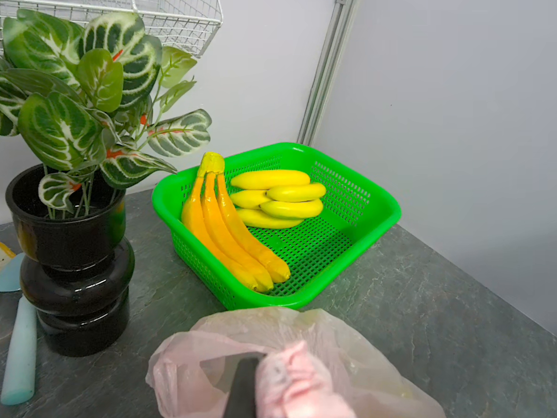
[INFO] the point at [446, 214] distance from viewpoint: 69.2 centimeters.
[INFO] depth reading for the point at [421, 339]: 48.2 centimeters.
[INFO] distance camera to the point at [300, 26]: 67.8 centimeters.
[INFO] the point at [52, 191] depth from viewpoint: 19.6 centimeters.
[INFO] camera range to the point at [451, 381]: 44.0 centimeters.
